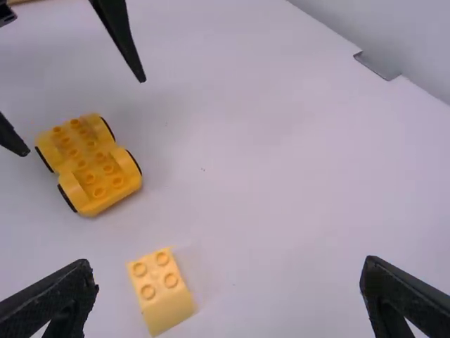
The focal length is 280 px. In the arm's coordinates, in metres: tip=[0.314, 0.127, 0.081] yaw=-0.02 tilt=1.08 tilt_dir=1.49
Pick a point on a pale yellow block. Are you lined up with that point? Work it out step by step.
Pale yellow block: at (166, 302)
Going straight down, the gripper lands at: (211, 322)
Offset right in the image ≈ -0.030 m
Offset up in the image ≈ 0.008 m
Image right, in the arm's axes = (cos(yaw), sin(yaw)) = (cos(-0.02), sin(-0.02)) = (1.000, -0.020)
Image up, in the arm's axes = (-sin(yaw), cos(yaw)) = (0.020, 1.000)
Move = offset right * image right + offset up * image up = -0.030 * (1.000, -0.020) + 0.008 * (0.020, 1.000) = (-0.030, 0.009) m
New position = tip + move = (0.314, 0.127) + (-0.030, 0.009) = (0.284, 0.136) m
Length of the move = sqrt((-0.030)^2 + 0.009^2) = 0.031 m
Lined up (within 0.02 m)? 0.031 >= 0.02, so no
